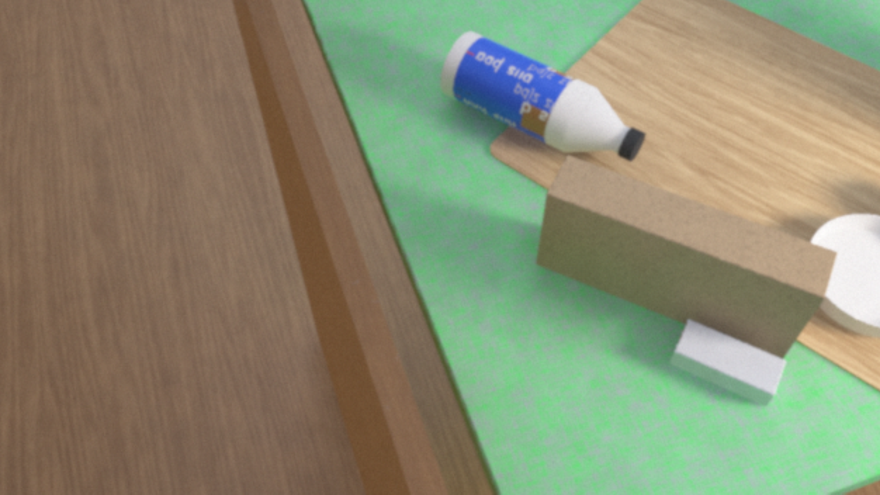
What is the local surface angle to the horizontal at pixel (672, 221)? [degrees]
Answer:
0 degrees
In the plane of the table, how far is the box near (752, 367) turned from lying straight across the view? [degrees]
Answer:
28 degrees
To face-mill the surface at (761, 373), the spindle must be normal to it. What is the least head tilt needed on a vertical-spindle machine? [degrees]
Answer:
0 degrees
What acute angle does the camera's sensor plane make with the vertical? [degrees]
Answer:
55 degrees
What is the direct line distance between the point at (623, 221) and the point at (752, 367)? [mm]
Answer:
159 millimetres
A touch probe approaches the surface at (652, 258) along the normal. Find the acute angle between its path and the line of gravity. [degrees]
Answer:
90 degrees
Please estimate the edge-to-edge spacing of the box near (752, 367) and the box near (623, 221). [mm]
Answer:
6 millimetres
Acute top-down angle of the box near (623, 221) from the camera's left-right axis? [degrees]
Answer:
27 degrees
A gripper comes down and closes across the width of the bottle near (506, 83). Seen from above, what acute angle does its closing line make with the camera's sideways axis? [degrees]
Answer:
55 degrees
